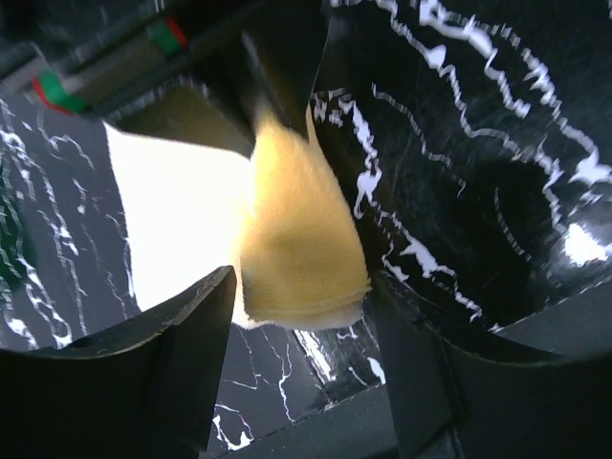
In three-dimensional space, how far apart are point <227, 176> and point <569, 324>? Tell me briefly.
The 3D distance between point <227, 176> and point <569, 324> comes to 157 mm.
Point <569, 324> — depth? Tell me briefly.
Measured from the camera, point <569, 324> is 134 mm away.
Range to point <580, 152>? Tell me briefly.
Seen from the camera, point <580, 152> lies at a depth of 126 mm.
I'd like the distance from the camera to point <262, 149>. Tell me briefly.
The camera sees point <262, 149> at a depth of 128 mm.
